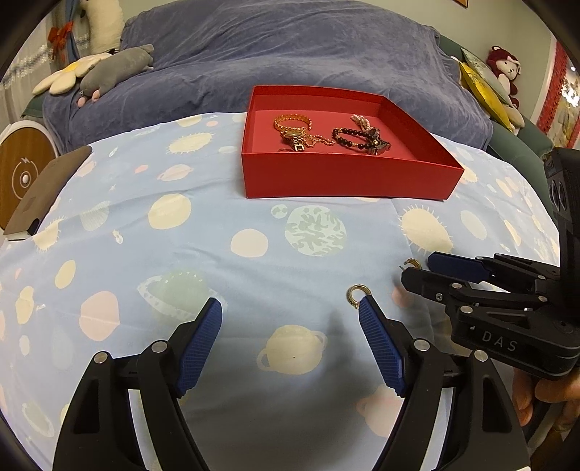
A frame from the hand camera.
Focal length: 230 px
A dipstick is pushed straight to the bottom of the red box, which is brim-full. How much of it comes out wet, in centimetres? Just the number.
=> 5
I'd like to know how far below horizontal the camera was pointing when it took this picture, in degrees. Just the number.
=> 52
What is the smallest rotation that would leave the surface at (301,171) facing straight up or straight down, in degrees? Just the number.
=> 88
